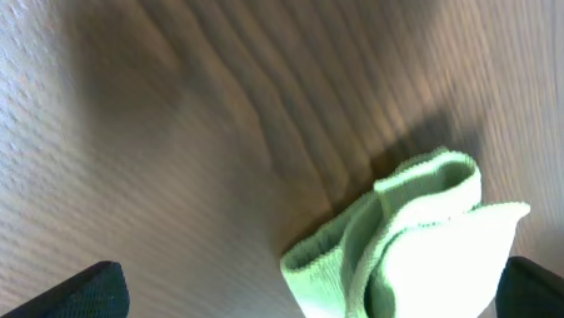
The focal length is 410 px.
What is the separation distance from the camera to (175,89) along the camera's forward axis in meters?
0.152

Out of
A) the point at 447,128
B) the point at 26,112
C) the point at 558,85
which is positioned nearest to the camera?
the point at 26,112

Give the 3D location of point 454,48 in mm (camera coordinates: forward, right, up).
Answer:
(216, 95, 61)

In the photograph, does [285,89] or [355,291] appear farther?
[355,291]

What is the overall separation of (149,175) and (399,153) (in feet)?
0.455

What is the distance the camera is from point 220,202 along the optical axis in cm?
18.5

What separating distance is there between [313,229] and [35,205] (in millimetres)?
131

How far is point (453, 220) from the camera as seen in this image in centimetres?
20.7

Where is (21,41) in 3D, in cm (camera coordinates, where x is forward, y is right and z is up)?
(12.2, -7.7, 3.5)

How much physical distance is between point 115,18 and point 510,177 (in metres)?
0.304

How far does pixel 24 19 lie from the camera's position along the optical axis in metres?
0.120

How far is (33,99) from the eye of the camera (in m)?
0.131

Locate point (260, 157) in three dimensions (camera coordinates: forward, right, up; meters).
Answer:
(0.185, -0.009, 0.001)

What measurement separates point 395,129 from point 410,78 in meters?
0.029

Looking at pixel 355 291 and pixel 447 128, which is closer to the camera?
pixel 355 291

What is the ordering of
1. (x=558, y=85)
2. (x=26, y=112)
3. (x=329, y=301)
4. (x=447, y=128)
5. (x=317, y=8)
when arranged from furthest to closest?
(x=558, y=85) > (x=447, y=128) > (x=329, y=301) > (x=317, y=8) > (x=26, y=112)

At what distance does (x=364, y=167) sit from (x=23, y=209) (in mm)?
155

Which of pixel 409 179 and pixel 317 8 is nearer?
pixel 317 8

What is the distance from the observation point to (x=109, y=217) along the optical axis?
16.2 cm

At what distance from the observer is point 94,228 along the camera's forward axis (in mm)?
161

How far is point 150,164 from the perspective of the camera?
160 mm

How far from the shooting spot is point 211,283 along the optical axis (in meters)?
0.205

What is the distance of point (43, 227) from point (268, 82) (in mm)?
99
